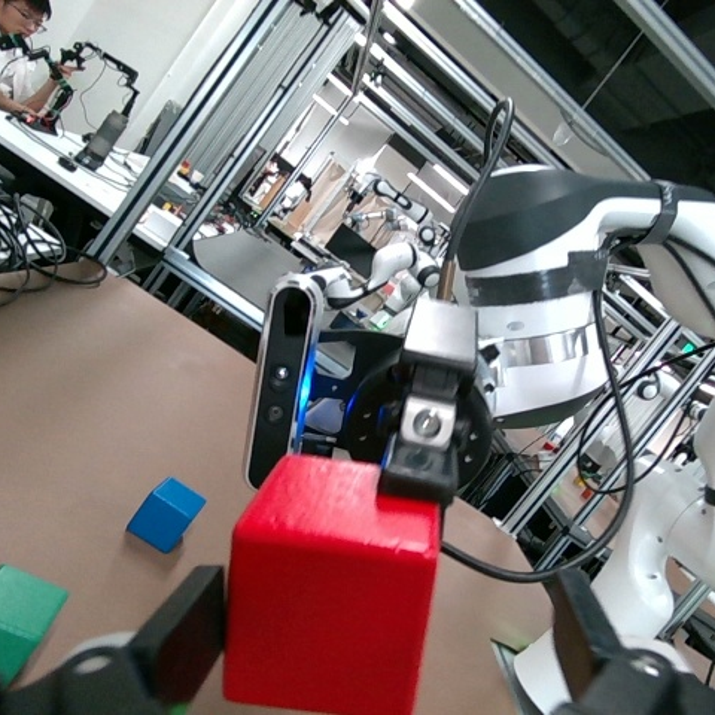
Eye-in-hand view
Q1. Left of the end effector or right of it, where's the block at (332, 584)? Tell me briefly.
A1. Left, no doubt.

